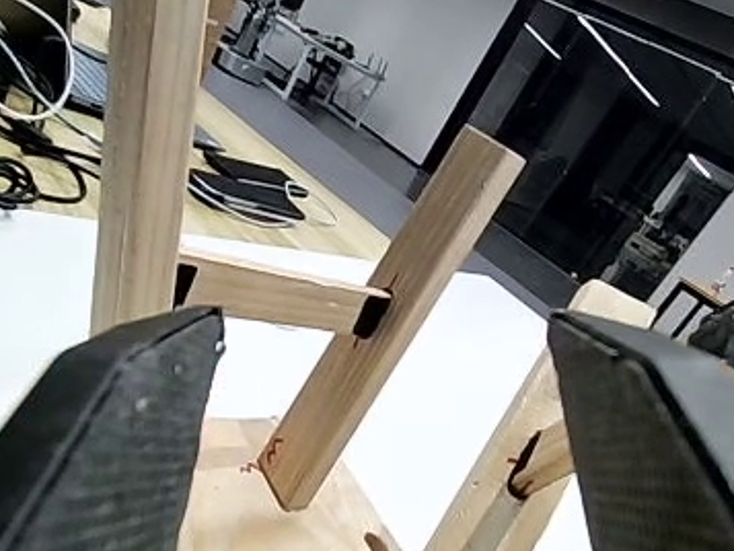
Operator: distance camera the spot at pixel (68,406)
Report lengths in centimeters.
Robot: 6.4 centimetres
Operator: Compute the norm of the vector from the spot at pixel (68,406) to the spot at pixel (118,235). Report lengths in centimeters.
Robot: 12.9 centimetres
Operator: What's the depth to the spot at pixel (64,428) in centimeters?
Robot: 6.2 centimetres
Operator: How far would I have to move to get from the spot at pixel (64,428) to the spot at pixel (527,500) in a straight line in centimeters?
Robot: 20.7 centimetres
